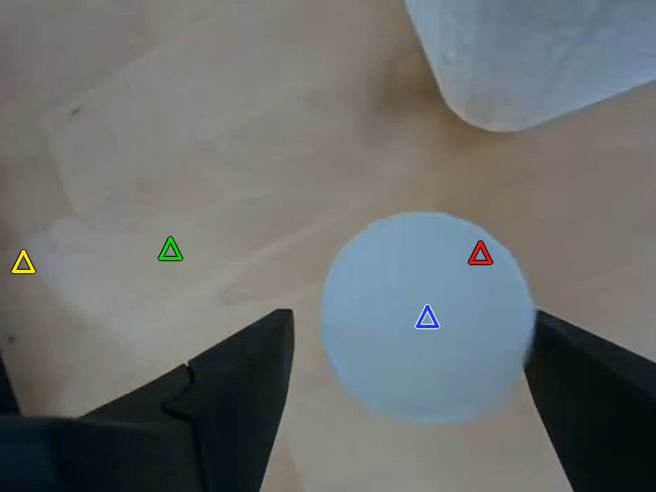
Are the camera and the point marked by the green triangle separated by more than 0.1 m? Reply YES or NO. YES
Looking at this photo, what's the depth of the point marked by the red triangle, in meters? 0.090 m
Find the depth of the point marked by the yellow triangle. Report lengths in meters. 0.196 m
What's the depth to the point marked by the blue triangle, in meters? 0.091 m
